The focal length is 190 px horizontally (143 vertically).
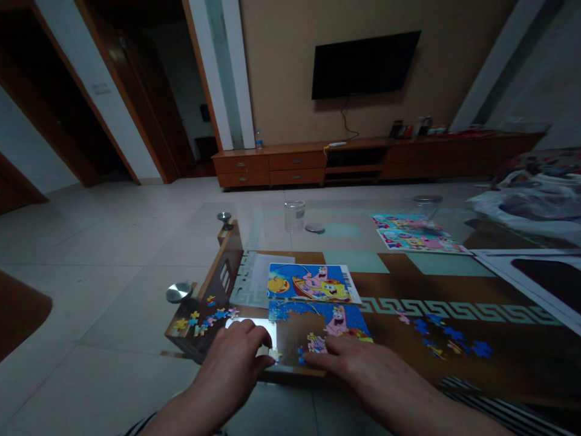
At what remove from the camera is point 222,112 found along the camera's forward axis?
156.6cm

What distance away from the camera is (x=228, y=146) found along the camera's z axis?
1.753 metres

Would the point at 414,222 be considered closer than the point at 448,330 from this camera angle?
No

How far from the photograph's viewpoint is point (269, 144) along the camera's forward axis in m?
1.790

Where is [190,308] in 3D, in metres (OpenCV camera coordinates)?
(-0.224, 0.272, 0.394)

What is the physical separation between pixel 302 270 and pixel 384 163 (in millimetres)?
1667

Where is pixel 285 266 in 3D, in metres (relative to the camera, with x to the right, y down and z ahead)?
(-0.014, 0.144, 0.429)

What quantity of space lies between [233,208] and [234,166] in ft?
1.619

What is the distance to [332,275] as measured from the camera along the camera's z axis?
1.370 ft

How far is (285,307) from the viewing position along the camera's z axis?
34.2cm

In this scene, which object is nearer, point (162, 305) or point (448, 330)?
point (448, 330)

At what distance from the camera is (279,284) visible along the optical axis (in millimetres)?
383

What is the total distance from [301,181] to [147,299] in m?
1.530

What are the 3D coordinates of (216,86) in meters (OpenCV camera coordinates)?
(-0.603, -1.436, 1.440)

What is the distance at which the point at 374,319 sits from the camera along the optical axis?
0.660m

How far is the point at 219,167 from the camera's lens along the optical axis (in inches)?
61.99

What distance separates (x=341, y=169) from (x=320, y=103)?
753mm

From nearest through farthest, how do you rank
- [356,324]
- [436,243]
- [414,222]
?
[356,324]
[436,243]
[414,222]

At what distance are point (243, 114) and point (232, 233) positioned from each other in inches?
62.68

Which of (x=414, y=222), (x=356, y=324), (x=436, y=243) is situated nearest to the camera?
(x=356, y=324)

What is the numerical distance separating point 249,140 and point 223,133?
26.0 centimetres

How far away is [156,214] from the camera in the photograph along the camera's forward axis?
4.825ft
